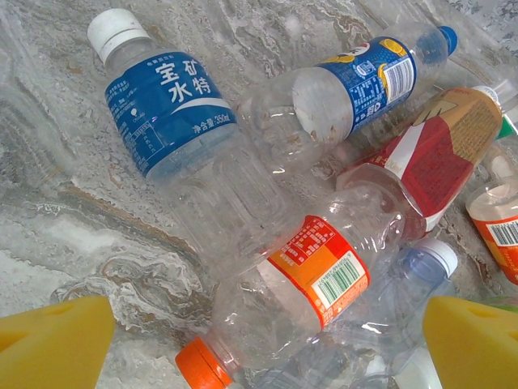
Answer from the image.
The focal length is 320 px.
Which way does the orange cap at x=202, y=372 slide in the picture if it's pulled toward the orange label at x=319, y=261, left or right? Answer in JSON.
Answer: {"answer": "right"}
To crop this photo so the orange label at x=319, y=261 is cut out but the orange cap at x=202, y=372 stays in, which side should be trimmed: right or left? Answer in JSON.
Answer: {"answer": "right"}
If you cropped rows off the bottom of the photo one at a time, which of the blue-labelled bottle at x=182, y=137 or the orange label at x=319, y=261 would disappear first? Answer in JSON.
Answer: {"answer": "the orange label"}
If the gripper must move toward the blue-labelled bottle at x=182, y=137, should it shift right or left in the camera image? Answer in JSON.
Answer: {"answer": "left"}
